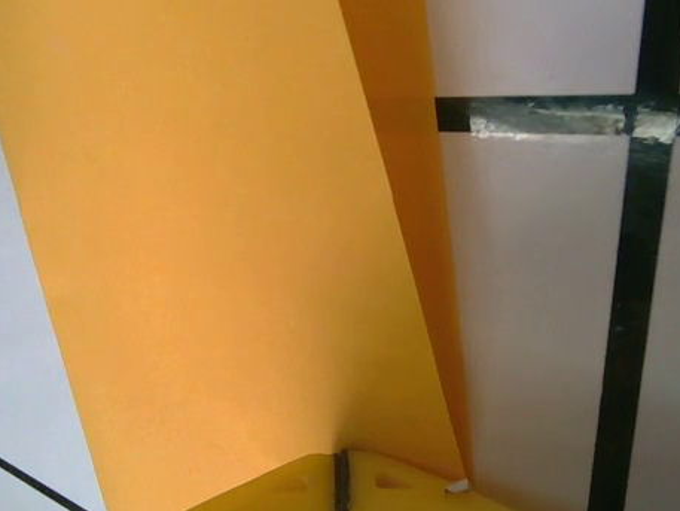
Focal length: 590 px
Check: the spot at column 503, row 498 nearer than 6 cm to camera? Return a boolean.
false
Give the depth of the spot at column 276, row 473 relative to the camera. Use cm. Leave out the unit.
8.1
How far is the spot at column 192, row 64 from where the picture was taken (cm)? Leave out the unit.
8.8
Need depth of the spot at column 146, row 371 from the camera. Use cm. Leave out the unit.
11.7
